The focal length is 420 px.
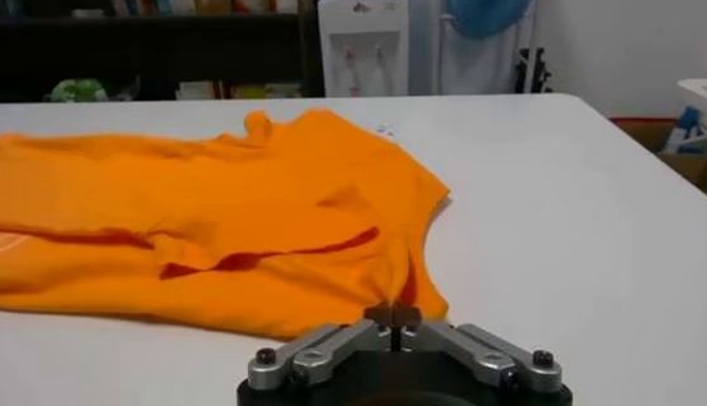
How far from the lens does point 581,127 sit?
49.0cm

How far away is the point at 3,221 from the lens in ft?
1.175

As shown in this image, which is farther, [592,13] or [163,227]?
[592,13]

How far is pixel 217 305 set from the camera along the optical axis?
0.248 m

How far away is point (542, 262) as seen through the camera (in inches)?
10.90

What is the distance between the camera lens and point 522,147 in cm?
44.8

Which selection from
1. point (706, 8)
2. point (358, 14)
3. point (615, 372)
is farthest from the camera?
point (706, 8)

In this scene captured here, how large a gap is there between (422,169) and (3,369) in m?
0.322

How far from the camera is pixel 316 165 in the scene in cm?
43.0

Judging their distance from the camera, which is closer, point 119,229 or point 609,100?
point 119,229

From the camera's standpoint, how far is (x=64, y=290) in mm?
278

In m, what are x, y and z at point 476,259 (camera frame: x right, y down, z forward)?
(0.085, 0.039, 0.285)

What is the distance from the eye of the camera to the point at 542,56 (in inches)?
68.75

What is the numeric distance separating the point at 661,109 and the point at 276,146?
6.529 ft

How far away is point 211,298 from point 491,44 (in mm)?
1785

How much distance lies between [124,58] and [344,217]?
197.8cm

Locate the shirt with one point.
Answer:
(186, 217)

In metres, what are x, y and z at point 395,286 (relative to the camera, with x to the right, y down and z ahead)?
(0.027, 0.053, 0.262)
